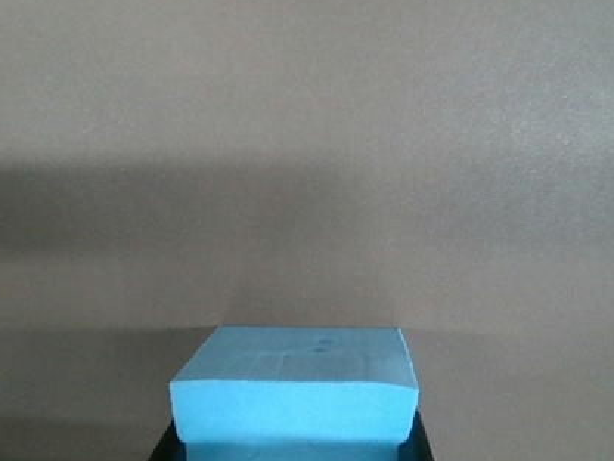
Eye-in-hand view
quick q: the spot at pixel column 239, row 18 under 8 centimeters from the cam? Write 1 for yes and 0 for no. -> 0
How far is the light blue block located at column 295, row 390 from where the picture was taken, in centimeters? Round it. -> 13 centimeters
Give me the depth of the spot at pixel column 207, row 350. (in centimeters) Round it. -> 16 centimeters
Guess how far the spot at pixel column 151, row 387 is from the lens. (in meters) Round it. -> 0.20 meters
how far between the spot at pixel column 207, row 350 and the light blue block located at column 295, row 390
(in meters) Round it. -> 0.04 meters
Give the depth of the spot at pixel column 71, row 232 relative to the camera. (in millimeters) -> 195 millimeters
